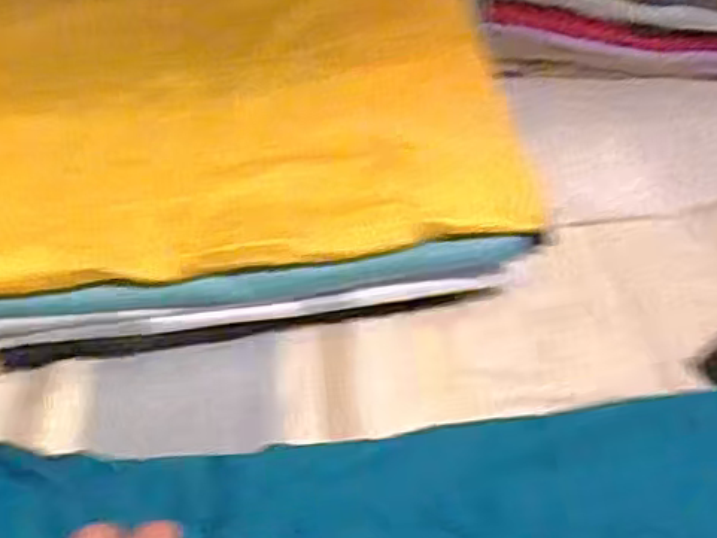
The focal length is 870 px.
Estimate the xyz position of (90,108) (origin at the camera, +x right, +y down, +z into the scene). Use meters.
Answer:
(-0.167, -0.101, 0.523)

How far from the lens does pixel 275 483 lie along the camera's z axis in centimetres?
42.6

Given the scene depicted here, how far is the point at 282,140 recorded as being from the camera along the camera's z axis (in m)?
0.515

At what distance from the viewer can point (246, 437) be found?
1.490 ft

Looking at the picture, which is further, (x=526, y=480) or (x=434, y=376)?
(x=434, y=376)

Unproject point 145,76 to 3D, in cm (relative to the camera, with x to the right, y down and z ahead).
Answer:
(-13.6, -12.3, 54.3)

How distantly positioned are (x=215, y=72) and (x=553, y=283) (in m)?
0.252

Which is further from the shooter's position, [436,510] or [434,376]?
[434,376]

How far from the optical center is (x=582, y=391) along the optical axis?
488 mm

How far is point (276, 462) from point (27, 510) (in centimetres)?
12.4

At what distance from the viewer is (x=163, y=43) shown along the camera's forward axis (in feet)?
1.825

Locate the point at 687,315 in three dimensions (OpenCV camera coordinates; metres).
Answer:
(0.189, 0.027, 0.549)

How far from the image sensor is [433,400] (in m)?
0.478

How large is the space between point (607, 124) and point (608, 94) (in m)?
0.021

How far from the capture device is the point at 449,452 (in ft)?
1.487

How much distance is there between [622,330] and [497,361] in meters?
0.081

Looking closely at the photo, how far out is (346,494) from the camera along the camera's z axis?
0.428 metres

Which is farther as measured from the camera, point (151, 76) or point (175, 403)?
point (151, 76)

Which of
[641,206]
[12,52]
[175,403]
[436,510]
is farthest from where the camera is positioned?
[641,206]

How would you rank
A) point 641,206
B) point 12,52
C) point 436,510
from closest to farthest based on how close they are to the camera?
point 436,510
point 12,52
point 641,206

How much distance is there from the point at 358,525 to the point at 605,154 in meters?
0.330

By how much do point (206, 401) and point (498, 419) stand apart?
6.15 inches

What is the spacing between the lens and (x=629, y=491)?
44.6 centimetres
